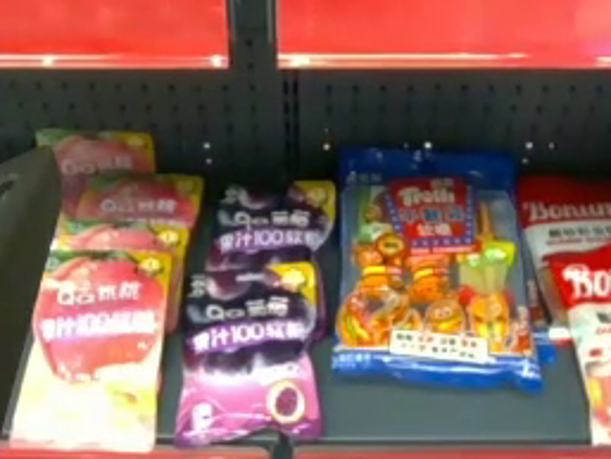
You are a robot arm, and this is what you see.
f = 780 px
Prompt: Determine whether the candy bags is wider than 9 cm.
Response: yes

